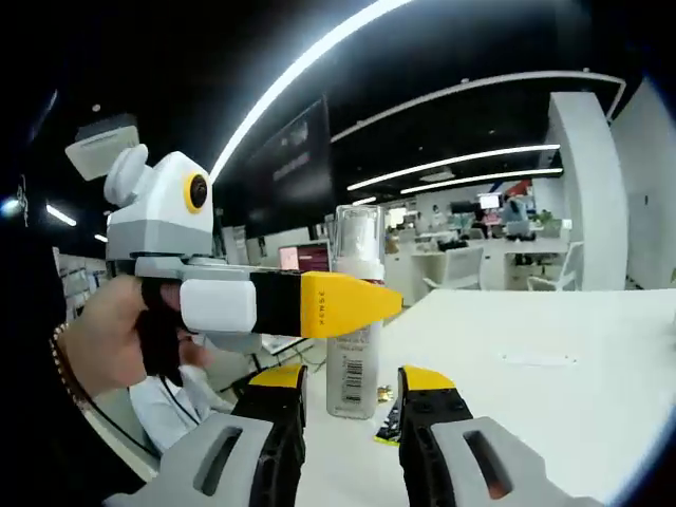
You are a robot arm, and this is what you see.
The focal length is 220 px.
Has pixel column 404, row 106 got more than 200 centimetres of space between it and the camera? Answer in JSON.

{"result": true}

What is the distance between pixel column 189, row 190 and pixel column 404, row 106, measured point to point? (Unit: cm) Answer in JSON.

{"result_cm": 316.0}

I want to know how far pixel column 485, row 250 is from the camera. (Unit: cm) Answer in JSON.

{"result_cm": 219.7}

Need to know the nearer one: pixel column 189, row 190 or pixel column 502, row 139. Answer in JSON.

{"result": "pixel column 189, row 190"}

